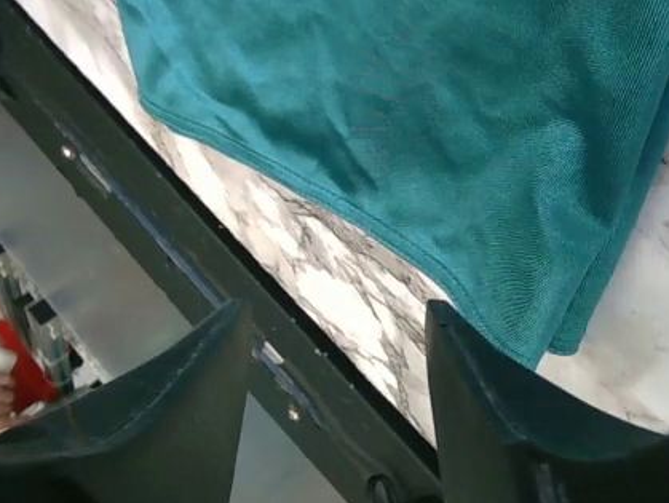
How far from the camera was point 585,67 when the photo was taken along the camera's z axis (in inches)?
5.68

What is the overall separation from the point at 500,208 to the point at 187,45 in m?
0.152

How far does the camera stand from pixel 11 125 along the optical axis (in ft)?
1.698

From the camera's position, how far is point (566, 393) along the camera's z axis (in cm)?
8.9

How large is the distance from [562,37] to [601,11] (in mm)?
11

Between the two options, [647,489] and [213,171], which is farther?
[213,171]

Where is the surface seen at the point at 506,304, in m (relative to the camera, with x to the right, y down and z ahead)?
(0.053, 0.016, 0.191)

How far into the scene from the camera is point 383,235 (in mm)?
233

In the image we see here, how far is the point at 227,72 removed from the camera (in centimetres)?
25.2

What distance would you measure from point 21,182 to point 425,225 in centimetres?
50.4

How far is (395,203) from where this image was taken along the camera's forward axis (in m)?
0.220

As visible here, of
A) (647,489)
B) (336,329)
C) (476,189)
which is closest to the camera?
(647,489)

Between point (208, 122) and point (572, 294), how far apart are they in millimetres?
176

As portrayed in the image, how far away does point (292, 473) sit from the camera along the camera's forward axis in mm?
480

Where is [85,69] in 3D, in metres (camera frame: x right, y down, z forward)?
(-0.142, -0.104, 0.360)

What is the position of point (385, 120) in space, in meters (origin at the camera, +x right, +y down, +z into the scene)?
(0.017, -0.043, 0.202)

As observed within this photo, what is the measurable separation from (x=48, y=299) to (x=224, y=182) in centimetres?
59.3

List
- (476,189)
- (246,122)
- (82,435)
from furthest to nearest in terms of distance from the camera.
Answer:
(246,122) > (476,189) > (82,435)

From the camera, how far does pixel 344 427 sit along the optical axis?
37.1cm

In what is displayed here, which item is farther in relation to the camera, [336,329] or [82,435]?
[336,329]

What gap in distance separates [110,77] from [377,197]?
7.66 inches

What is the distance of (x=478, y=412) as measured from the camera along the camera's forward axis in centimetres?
8.2

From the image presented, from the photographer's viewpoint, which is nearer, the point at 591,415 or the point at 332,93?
the point at 591,415
